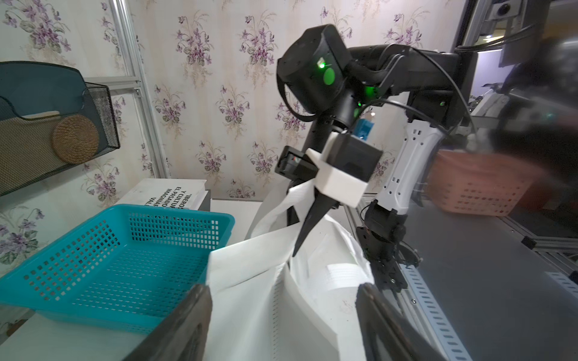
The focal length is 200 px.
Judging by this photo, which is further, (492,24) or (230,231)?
(492,24)

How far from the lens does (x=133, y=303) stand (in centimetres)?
42.3

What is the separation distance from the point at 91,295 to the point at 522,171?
4.124ft

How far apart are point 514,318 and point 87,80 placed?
44.44 inches

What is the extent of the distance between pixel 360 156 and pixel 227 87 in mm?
687

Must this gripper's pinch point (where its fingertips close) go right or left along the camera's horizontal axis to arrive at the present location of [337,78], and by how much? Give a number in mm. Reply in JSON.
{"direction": "right", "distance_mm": 58}

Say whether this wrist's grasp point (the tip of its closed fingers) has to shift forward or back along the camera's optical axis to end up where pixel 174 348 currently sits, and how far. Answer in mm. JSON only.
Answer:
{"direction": "back", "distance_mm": 29}

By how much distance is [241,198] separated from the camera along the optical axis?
0.889 m

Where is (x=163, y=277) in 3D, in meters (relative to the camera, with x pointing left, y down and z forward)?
(0.287, 0.220, 0.477)

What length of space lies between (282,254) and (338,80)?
0.191 metres

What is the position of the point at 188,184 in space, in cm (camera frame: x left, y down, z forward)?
(33.5, 2.1, 69.8)

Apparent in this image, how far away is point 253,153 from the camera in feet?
2.654

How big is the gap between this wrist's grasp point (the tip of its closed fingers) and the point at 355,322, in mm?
337

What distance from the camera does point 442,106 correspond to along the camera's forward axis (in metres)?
0.391

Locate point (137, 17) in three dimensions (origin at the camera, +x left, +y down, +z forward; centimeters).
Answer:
(46.7, -47.4, 63.8)

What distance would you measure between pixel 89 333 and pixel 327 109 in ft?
1.817

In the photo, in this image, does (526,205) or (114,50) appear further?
(526,205)

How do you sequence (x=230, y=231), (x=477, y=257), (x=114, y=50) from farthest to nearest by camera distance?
(x=114, y=50)
(x=477, y=257)
(x=230, y=231)

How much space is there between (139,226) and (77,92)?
325 millimetres

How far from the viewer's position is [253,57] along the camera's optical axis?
67.5 cm

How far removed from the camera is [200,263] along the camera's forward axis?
51.6 cm

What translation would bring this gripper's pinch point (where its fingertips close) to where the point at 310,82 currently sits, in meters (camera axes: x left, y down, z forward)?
(-0.026, -0.145, 0.120)

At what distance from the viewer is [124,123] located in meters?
0.671

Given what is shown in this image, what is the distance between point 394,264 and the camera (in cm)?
51.6

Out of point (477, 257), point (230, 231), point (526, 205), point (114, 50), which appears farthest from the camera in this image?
point (526, 205)

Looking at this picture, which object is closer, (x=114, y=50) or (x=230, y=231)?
(x=230, y=231)

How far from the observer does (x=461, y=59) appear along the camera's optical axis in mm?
361
